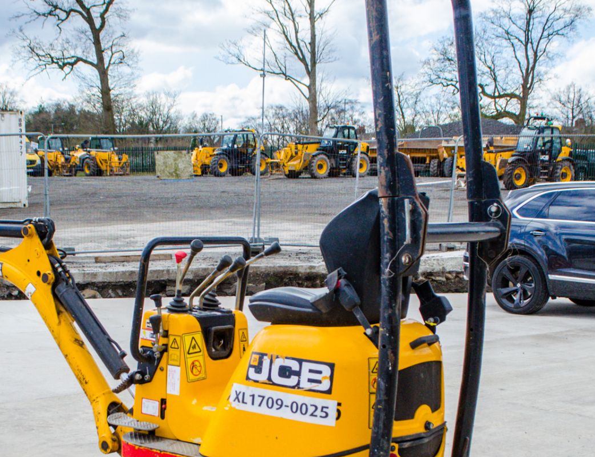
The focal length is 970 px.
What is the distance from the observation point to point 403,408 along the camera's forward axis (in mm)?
3407

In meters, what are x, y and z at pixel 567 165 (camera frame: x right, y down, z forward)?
(9.08, -2.09, 33.82)

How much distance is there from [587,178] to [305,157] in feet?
33.8

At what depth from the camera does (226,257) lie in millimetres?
3924

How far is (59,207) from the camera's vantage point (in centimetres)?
2338

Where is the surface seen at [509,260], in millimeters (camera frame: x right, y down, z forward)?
(2614, 402, 12256)

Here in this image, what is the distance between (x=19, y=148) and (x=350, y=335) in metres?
20.8

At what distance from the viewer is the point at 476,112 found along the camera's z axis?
3566 mm

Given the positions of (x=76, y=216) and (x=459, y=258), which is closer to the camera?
(x=459, y=258)

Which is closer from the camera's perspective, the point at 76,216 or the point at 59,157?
the point at 76,216

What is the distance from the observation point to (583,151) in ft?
117

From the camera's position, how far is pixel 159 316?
3.91 meters

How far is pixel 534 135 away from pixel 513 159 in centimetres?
130

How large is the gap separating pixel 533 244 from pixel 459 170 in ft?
35.7

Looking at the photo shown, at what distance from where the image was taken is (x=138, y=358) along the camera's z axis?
12.8ft

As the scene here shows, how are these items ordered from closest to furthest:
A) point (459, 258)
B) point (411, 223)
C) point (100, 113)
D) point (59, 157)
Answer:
point (411, 223)
point (459, 258)
point (59, 157)
point (100, 113)

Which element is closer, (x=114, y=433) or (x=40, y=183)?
(x=114, y=433)

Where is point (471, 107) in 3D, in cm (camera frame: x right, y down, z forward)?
(62, -43, 358)

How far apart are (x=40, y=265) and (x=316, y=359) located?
62.0 inches

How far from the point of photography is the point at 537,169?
33632 mm

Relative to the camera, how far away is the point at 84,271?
13.1 m

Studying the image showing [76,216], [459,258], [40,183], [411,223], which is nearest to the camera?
[411,223]

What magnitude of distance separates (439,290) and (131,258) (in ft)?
15.2
